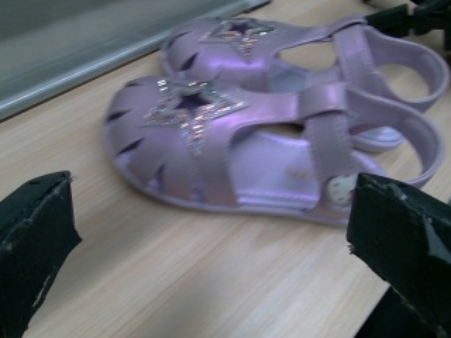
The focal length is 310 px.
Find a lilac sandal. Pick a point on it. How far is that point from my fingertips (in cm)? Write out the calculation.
Where the fingertips would meet: pixel (209, 189), depth ≈ 11.4 cm
Lilac sandal: pixel (195, 154), depth ≈ 14.8 cm
Forward = object depth − fingertip depth = 14.8 − 11.4 = 3.4 cm
Right of the fingertips ≈ -0.4 cm
Down from the fingertips ≈ -1.5 cm
Total distance = √(forward² + right² + down²) = √(3.4² + (-0.4)² + (-1.5)²) = 3.7 cm
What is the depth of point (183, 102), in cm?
15.2
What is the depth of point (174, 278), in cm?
15.7
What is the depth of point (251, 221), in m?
0.18
